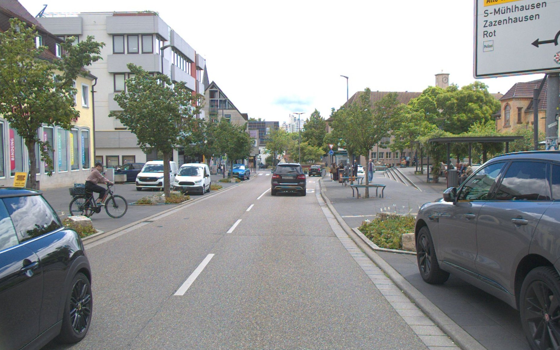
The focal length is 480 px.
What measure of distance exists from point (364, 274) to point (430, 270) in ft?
3.27

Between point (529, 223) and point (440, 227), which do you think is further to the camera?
point (440, 227)

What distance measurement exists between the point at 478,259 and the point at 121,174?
35.2 meters

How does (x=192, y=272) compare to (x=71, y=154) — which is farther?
(x=71, y=154)

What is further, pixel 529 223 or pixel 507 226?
pixel 507 226

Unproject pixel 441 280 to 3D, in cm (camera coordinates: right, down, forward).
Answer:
(216, 134, 644)

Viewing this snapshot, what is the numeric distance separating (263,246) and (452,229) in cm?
471

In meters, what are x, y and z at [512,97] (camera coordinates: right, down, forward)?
(32.21, -10.28, 66.47)

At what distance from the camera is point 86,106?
117 feet

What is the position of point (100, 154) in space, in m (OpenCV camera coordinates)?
(-16.61, -1.83, 44.79)

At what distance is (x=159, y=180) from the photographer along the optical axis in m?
29.6

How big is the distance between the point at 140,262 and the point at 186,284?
6.58 ft

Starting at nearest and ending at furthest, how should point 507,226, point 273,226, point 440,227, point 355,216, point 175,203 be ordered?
point 507,226, point 440,227, point 273,226, point 355,216, point 175,203

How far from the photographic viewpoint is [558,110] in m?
63.5

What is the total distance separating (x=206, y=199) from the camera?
24.2 m

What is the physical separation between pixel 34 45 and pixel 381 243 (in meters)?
8.55

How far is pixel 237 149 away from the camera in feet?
153

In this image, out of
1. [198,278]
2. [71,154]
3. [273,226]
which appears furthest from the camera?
[71,154]

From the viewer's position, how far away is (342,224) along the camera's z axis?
13.6m

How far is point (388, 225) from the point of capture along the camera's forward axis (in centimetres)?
1085

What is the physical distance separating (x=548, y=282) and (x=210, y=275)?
456 cm

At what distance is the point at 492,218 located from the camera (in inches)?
187

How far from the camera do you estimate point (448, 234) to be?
591 centimetres
